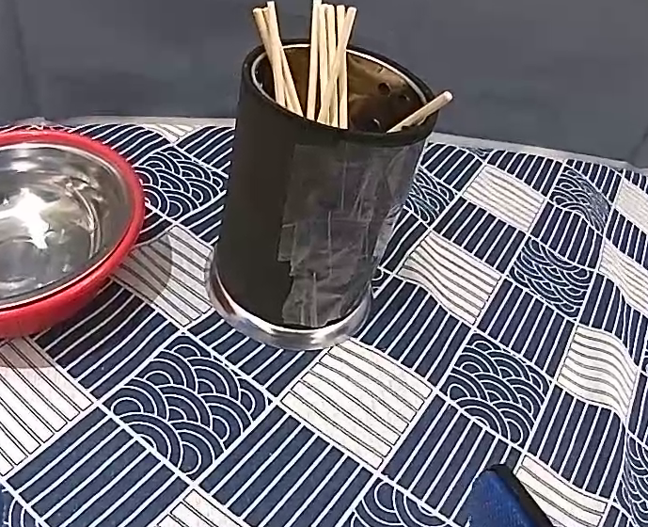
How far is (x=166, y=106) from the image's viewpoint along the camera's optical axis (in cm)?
50.0

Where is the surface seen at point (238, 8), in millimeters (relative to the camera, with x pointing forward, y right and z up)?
(447, -65, 214)

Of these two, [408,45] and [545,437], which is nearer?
[545,437]

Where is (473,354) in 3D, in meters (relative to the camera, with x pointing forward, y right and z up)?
(0.404, 0.109, -0.063)

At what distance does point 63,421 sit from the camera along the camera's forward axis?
0.296 m

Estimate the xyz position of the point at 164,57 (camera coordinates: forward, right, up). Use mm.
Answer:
(465, -133, 180)

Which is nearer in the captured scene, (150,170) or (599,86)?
(150,170)

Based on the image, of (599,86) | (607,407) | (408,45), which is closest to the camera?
(607,407)

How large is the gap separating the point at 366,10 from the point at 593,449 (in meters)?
0.393

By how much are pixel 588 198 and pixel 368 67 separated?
35.9 centimetres

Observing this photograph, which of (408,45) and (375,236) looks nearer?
(375,236)

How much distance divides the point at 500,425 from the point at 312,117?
23.2 cm

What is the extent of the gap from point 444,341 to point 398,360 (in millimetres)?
44

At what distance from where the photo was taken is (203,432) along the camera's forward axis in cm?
31.5

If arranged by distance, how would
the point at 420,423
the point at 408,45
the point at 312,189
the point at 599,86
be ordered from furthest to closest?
the point at 599,86, the point at 408,45, the point at 420,423, the point at 312,189

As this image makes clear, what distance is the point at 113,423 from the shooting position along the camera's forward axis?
0.304 m

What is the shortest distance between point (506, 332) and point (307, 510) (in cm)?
21.4

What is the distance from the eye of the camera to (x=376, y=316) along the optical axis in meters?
0.407

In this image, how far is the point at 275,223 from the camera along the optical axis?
307 millimetres

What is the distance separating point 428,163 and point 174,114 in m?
0.247

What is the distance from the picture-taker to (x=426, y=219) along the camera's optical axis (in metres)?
0.499

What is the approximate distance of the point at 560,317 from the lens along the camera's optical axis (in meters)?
0.455

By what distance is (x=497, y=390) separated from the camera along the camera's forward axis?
387mm
